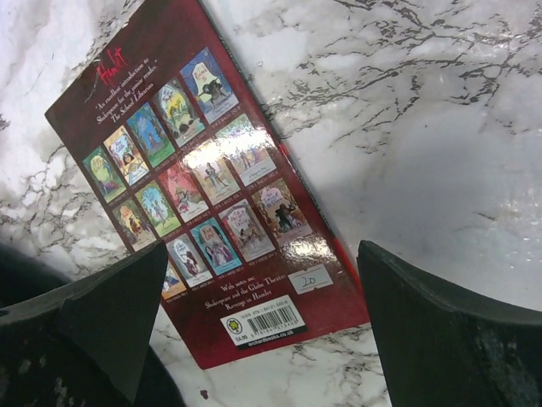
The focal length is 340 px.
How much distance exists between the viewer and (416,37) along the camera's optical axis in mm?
129

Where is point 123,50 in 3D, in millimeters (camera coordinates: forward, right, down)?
(184, -82, -84)

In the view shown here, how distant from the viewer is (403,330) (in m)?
0.095

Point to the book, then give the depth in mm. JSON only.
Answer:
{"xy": [212, 194], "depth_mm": 185}

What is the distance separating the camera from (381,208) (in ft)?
0.504

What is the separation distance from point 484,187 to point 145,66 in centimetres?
17.6

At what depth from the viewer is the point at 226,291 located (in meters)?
0.199

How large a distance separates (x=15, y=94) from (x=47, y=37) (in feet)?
0.193

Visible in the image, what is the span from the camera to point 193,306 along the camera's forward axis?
0.213 metres

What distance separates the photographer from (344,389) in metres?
0.195

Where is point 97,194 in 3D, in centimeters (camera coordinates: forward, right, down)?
(22.8, -11.8, -0.6)

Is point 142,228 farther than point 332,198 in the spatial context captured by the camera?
Yes

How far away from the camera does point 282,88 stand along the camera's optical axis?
15.8cm

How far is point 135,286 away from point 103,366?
28 millimetres

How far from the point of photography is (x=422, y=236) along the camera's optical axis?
0.150 meters

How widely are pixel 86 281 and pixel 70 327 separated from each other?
0.073ft

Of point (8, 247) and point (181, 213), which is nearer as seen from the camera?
point (181, 213)

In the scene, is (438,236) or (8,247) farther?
(8,247)
